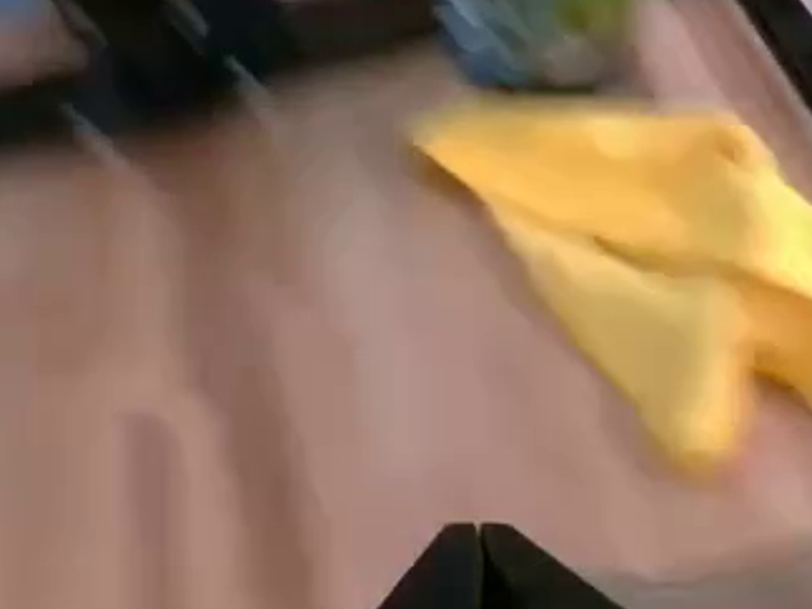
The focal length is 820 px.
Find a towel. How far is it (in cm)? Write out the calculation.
Position in the image: (707, 286)
Edge pixels: (595, 360), (798, 195)
Size in pixels = sqrt((798 - 595)^2 + (360 - 195)^2) = 262 px
True size ≈ 12.0 cm
Distance from the camera = focal length * true size / size in pixels = 820 * 12.0 / 262 = 37.6 cm
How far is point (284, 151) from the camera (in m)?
0.495
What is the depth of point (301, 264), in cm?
45.3
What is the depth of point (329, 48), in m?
0.518
